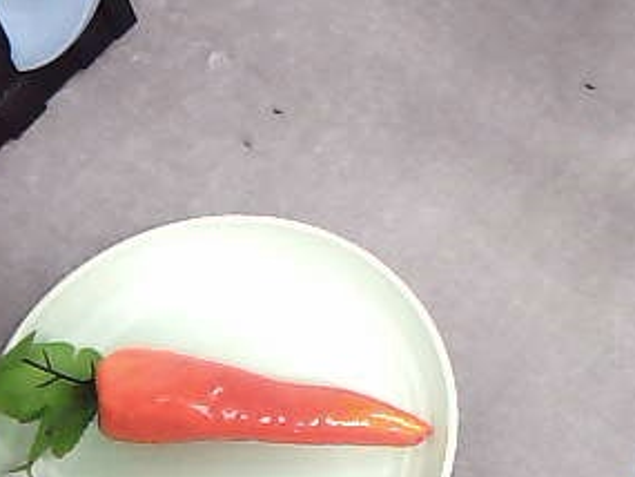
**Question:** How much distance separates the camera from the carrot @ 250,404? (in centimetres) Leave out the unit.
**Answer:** 43.1

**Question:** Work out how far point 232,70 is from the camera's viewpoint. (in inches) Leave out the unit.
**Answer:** 22.0

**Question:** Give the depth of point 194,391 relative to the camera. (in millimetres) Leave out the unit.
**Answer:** 430

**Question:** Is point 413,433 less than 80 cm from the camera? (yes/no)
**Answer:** Yes.

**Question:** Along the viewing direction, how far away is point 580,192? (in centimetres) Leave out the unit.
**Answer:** 50.3

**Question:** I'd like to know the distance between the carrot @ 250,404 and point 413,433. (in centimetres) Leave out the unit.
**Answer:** 7.0

